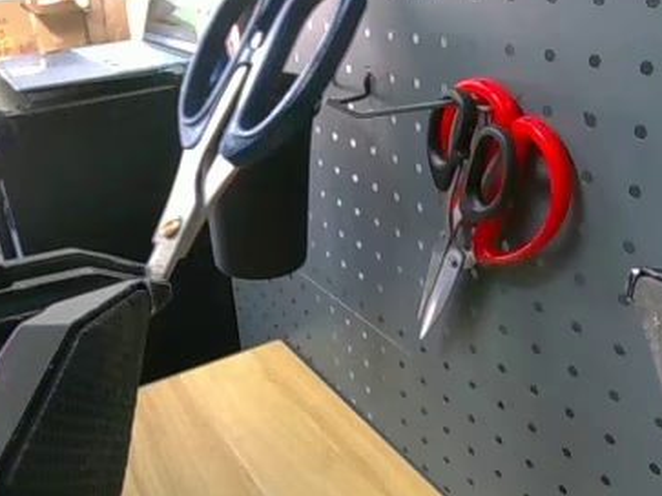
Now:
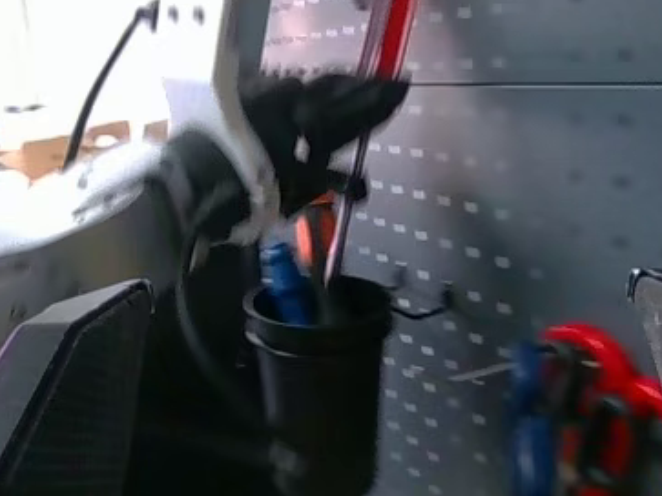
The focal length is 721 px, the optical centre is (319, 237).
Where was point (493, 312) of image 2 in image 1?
[408, 90]
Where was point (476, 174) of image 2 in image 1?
out of view
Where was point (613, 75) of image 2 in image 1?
out of view
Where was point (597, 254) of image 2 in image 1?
[492, 11]
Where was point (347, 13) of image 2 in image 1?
out of view
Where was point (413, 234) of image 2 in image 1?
hidden
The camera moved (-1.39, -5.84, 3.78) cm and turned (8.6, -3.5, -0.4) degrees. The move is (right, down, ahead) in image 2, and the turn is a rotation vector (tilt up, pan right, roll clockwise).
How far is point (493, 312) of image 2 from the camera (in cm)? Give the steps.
In image 1: (408, 90)
Lens distortion: small
Without the rotation = (408, 90) rotated by (-8.6, 3.5, 0.4) degrees = (452, 200)
Disparity in y = 200 - 312 = -112 px
Pixels from centre = 200 - 237 = -37 px
Depth = (focal length * move down - pixels from centre * move ahead) / disparity = (721 * (-5.84) - (-37) * 3.78) / (-112) = (-4210.64 - (-139.86)) / (-112) = -4070.78 / (-112) = 36.3 cm
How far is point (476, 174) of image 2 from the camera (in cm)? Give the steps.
In image 1: out of view, so can't triangulate
Estimated depth ≈ 34.8 cm
